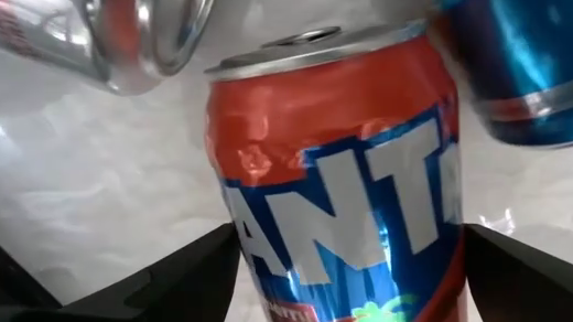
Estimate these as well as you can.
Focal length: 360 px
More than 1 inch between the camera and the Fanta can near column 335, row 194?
yes

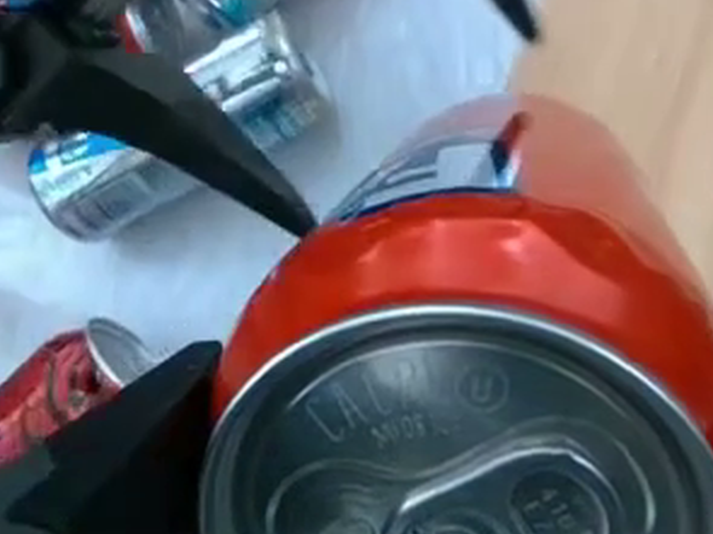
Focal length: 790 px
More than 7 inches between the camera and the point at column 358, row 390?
no

